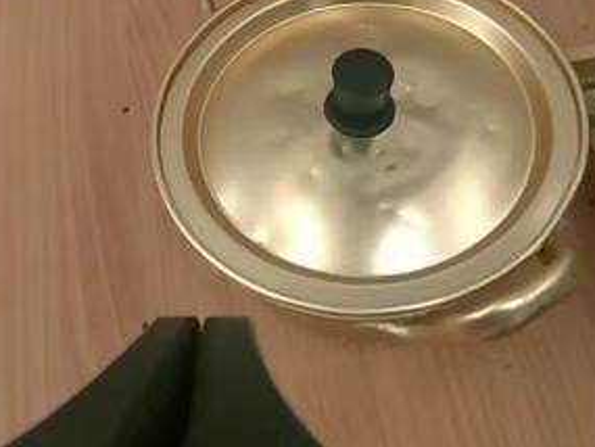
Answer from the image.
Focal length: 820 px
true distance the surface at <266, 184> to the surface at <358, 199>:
3.5 centimeters.
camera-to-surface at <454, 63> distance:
33.2 centimeters.
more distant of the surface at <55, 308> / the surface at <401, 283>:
The surface at <55, 308>.
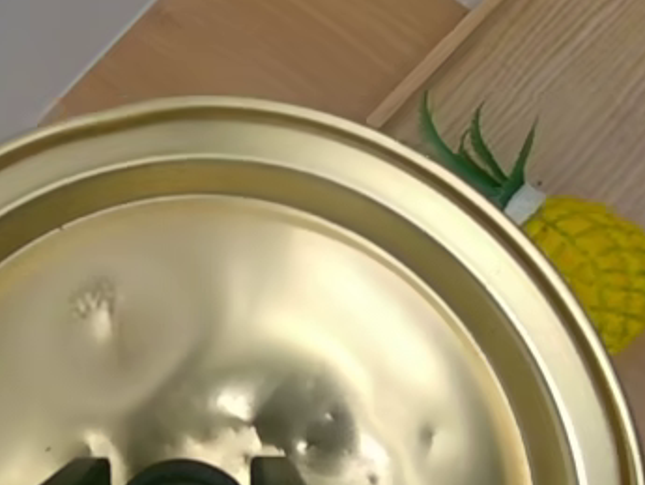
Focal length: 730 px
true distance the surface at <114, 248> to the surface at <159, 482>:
5.1 centimeters.
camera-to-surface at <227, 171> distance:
14.5 centimeters.
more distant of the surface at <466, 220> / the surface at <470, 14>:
The surface at <470, 14>.
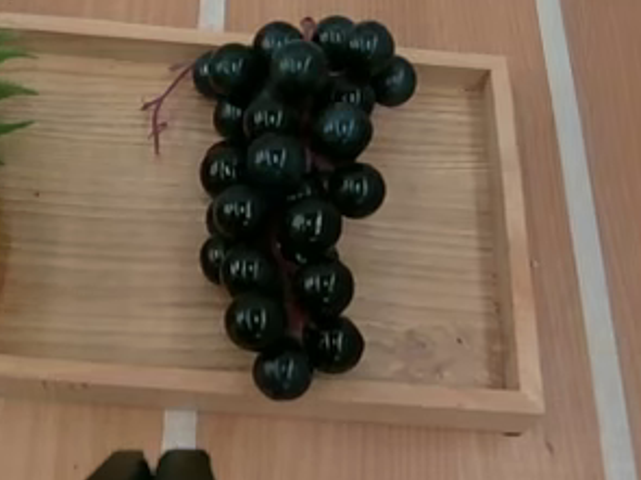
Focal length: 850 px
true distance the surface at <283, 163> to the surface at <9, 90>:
12.2 centimeters.
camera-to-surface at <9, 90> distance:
32.8 centimeters.
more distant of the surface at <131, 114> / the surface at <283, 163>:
The surface at <131, 114>.
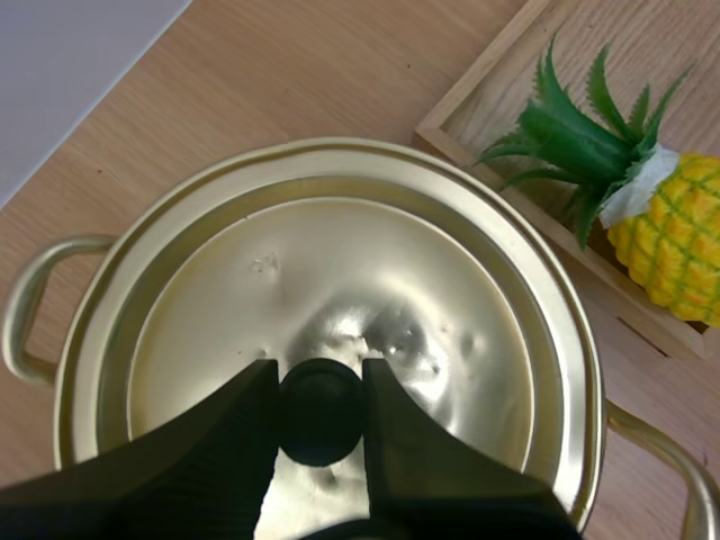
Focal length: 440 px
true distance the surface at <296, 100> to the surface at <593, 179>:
14.9 centimeters.
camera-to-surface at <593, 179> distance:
16.7 centimeters.
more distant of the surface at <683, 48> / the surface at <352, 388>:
The surface at <683, 48>.
